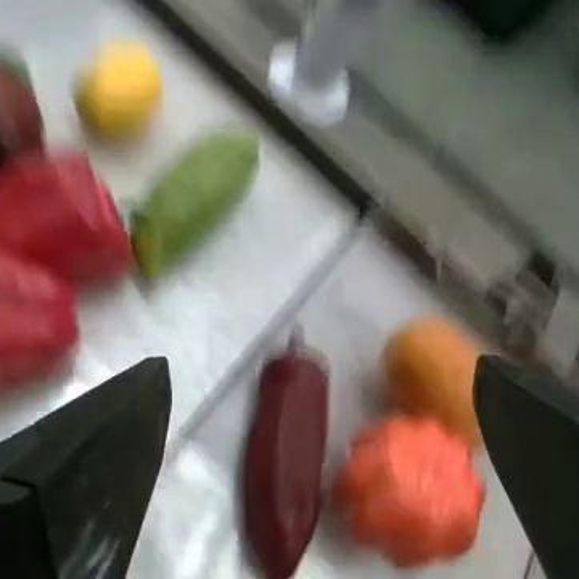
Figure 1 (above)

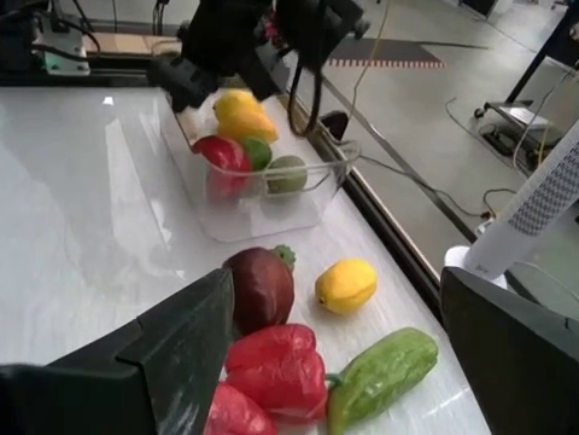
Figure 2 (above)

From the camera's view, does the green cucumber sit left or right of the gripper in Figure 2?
right
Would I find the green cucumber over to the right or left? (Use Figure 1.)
left
